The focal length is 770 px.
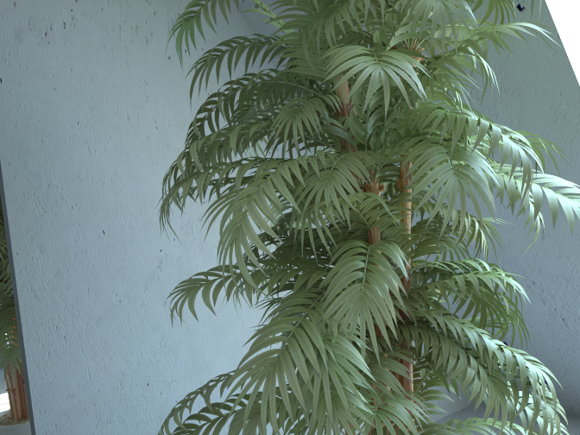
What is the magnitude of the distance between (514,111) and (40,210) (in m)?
1.45

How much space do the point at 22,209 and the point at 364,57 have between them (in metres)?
1.35

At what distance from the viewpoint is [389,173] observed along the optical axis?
72.7 inches

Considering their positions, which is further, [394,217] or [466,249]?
[466,249]

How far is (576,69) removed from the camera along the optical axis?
6.97 feet

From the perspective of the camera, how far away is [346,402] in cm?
127

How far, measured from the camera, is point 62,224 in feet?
7.60

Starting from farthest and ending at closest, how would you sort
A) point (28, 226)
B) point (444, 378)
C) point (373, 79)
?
point (28, 226) > point (444, 378) > point (373, 79)

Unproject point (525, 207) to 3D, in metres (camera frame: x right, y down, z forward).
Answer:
(0.42, -0.02, 1.34)

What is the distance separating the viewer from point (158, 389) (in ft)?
8.29

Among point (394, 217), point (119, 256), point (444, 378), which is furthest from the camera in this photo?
point (119, 256)

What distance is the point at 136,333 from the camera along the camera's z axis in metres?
2.48

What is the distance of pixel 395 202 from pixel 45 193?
1147mm

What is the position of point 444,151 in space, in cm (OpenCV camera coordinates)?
(27, -11, 133)

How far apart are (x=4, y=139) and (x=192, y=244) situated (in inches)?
27.7

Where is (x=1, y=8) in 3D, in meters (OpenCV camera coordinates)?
(-0.81, -0.59, 2.21)

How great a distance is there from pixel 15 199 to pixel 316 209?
1207mm

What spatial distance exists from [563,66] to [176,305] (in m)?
1.32

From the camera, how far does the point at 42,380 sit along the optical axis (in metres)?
2.27

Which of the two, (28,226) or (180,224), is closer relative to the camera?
(28,226)

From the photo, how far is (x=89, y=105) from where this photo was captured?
2.38m

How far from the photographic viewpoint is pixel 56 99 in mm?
2308

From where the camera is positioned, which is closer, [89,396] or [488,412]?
[488,412]
